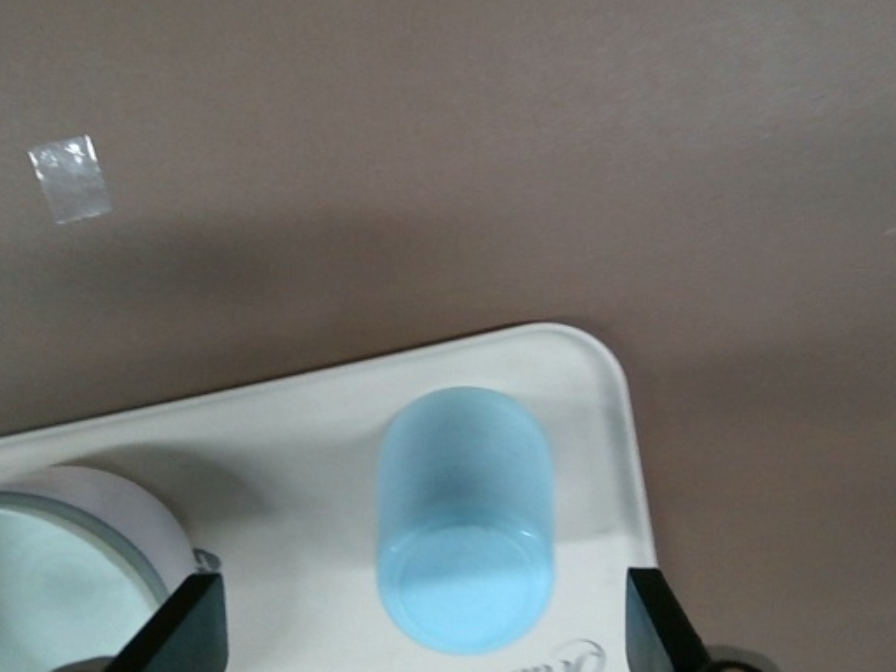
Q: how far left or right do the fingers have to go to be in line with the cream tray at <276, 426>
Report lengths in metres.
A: It's 0.07 metres to the left.
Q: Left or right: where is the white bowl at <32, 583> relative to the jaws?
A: Left.
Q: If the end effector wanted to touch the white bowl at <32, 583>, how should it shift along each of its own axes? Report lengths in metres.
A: It's 0.17 metres to the left, 0.05 metres down and 0.11 metres forward.
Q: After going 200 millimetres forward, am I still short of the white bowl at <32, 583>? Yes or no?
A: no
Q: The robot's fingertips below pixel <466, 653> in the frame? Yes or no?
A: No.
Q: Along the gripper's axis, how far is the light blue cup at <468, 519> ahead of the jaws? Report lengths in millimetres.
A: 35 millimetres in the pointing direction.
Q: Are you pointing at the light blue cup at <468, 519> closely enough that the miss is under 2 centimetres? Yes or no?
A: yes
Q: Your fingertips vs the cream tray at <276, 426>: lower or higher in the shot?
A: The fingertips are lower in the shot.
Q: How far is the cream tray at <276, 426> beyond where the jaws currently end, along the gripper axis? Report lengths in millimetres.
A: Something like 121 millimetres.
